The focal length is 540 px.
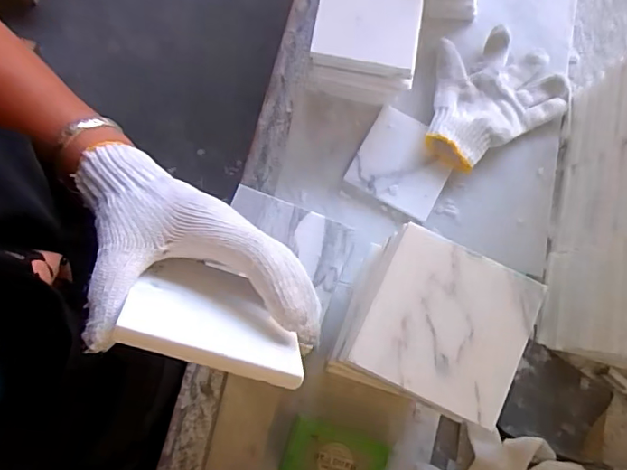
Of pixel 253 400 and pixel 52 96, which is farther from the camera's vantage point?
pixel 253 400

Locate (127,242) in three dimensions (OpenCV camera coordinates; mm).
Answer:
(-106, 4, 309)

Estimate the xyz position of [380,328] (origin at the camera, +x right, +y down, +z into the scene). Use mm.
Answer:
(43, 60, 348)

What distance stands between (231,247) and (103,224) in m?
0.079

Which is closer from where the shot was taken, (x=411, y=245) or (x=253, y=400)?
(x=411, y=245)

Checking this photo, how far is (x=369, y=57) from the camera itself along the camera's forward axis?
524 mm

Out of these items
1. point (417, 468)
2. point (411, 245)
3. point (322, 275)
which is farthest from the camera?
point (417, 468)

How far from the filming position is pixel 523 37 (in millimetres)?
646

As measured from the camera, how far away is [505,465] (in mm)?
520

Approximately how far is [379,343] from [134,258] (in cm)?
15.9

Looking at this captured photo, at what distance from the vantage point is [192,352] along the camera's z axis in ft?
0.906

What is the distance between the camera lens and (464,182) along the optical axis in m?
0.613

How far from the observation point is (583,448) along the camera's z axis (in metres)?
0.563

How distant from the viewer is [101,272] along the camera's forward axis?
0.297 metres

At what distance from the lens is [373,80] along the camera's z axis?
0.557 m

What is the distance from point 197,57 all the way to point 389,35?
1173mm

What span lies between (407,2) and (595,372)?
43.2 centimetres

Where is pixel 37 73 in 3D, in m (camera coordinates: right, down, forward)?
(-0.192, -0.112, 0.376)

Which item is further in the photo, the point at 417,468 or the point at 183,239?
the point at 417,468

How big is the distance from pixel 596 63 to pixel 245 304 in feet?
1.889

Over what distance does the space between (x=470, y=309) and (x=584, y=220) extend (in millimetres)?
281

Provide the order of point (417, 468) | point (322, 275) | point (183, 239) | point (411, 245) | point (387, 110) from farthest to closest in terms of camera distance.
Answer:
point (387, 110) > point (417, 468) > point (322, 275) > point (411, 245) > point (183, 239)

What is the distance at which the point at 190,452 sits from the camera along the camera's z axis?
1.778 ft
